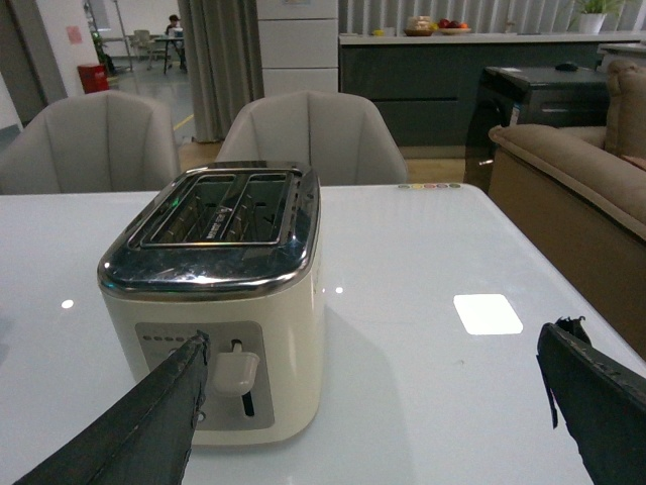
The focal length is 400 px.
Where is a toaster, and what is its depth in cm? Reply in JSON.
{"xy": [217, 304], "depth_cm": 25.6}
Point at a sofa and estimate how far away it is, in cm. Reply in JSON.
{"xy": [565, 172], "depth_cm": 129.3}
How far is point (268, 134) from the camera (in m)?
1.026
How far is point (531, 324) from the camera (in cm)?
49.4
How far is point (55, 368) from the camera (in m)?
0.446
